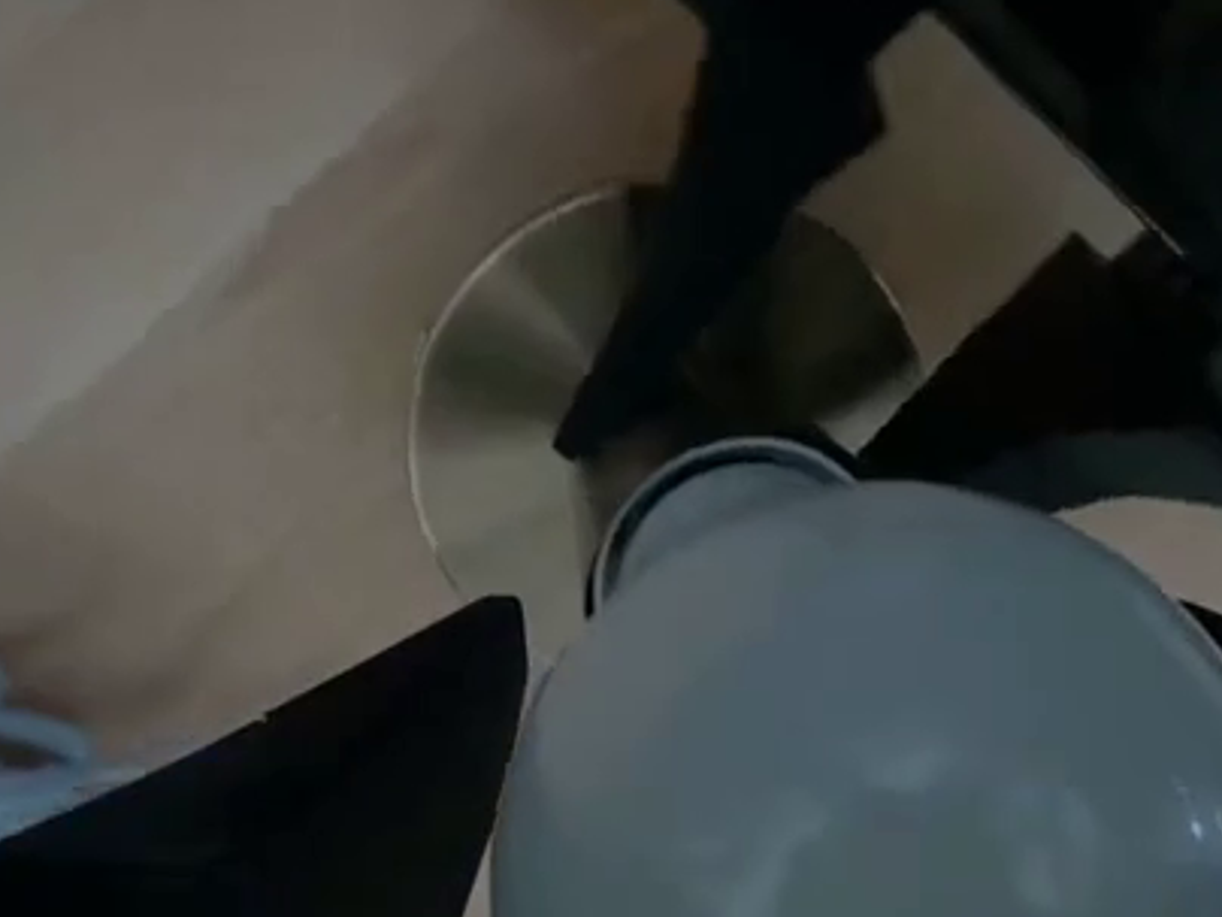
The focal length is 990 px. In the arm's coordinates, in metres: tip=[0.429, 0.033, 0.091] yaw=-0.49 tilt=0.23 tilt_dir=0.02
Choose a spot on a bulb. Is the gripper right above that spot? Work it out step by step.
Bulb: at (908, 749)
Where the gripper would land: (829, 633)
Gap right in the image: about -0.009 m, ignoring height (the point only appears right of the landing spot because of the viewpoint)
Gap up in the image: about 0.012 m, ignoring height (the point only appears below the landing spot because of the viewpoint)
Image right, in the arm's axes = (cos(yaw), sin(yaw)) = (cos(-0.49), sin(-0.49)) = (0.882, -0.471)
Image up, in the arm's axes = (-sin(yaw), cos(yaw)) = (0.471, 0.882)
Move = gap right * image right + gap up * image up = -0.009 * (0.882, -0.471) + 0.012 * (0.471, 0.882) = (-0.002, 0.015) m
Target = tip + move = (0.429, 0.033) + (-0.002, 0.015) = (0.427, 0.048) m
Length of the move = sqrt((-0.002)^2 + 0.015^2) = 0.015 m
Lined up (within 0.02 m)? 0.015 < 0.02, so yes
